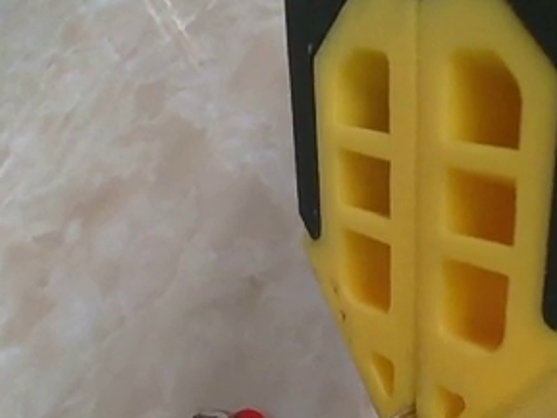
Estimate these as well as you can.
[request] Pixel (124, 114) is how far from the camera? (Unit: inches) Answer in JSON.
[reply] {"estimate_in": 19.7}
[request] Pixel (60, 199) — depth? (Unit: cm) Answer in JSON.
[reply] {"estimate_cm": 47.1}
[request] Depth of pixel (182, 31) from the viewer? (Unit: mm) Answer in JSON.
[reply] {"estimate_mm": 535}
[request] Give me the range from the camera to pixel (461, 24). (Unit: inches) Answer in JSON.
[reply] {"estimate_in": 3.1}
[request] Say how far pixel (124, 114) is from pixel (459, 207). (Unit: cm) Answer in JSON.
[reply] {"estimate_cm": 43.6}
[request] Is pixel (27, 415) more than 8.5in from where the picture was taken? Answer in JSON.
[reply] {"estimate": true}
